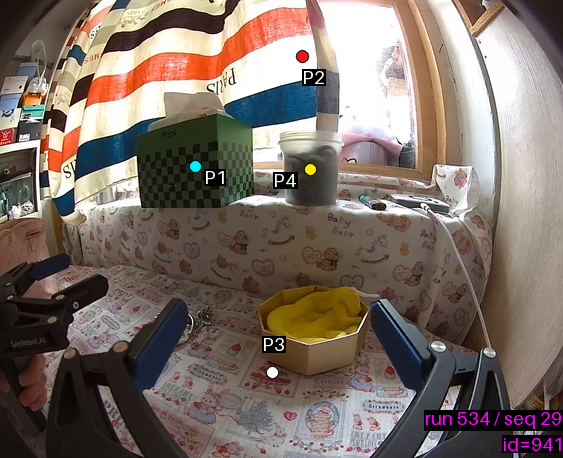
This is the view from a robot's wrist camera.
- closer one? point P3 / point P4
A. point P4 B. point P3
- B.
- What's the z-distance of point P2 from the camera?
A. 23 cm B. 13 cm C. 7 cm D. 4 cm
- A.
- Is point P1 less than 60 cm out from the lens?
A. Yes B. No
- A.
